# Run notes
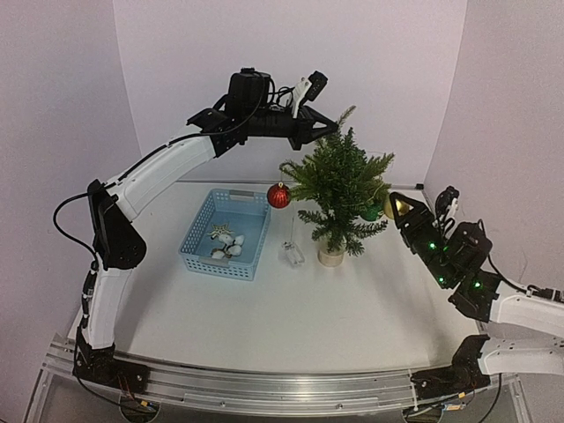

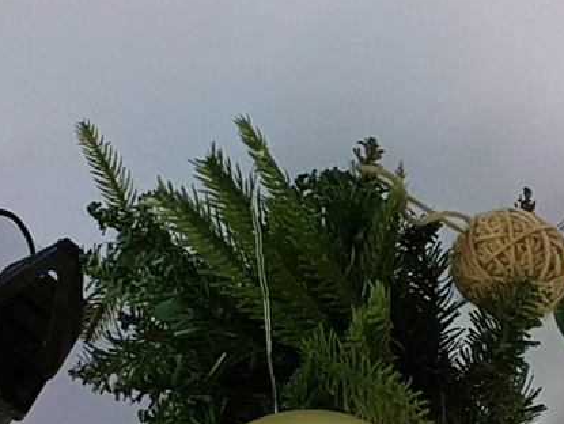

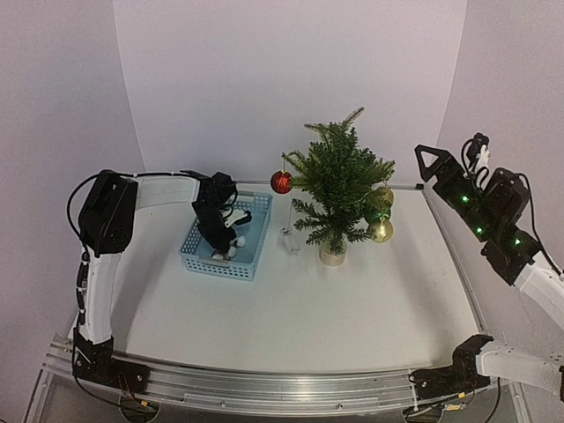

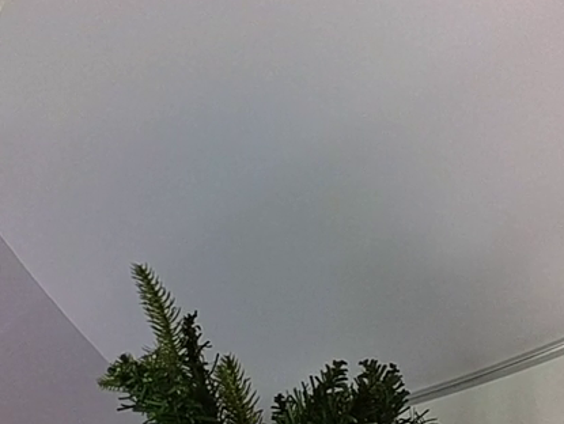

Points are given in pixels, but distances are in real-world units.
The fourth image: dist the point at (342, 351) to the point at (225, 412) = 0.485 m
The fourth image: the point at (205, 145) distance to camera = 0.639 m
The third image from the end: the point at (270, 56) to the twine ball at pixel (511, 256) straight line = 0.464 m
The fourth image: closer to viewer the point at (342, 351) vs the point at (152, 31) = the point at (152, 31)
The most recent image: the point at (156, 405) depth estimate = 0.235 m
